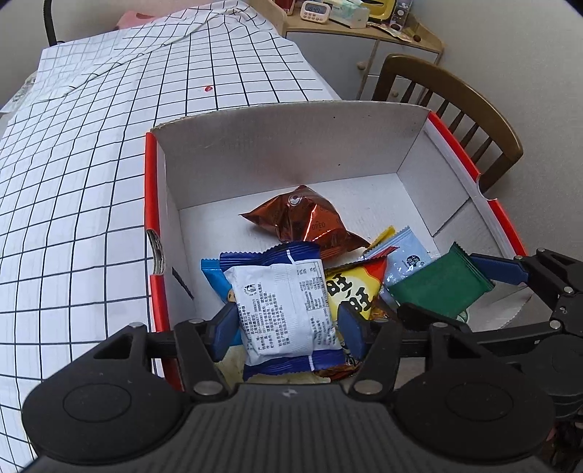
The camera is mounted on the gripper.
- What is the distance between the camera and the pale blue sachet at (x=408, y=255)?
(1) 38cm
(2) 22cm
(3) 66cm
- 2
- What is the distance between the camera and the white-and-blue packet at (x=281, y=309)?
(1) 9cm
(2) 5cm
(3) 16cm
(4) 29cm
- 3
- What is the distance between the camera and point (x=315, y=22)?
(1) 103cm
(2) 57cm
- 2
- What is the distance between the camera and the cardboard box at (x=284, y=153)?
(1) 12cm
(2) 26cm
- 2
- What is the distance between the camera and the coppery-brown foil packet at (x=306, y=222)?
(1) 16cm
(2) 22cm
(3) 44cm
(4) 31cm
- 2
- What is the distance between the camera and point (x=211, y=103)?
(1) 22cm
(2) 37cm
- 2
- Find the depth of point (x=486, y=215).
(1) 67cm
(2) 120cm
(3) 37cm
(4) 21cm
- 4
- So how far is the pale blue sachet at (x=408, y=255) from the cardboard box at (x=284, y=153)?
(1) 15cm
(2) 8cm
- 1
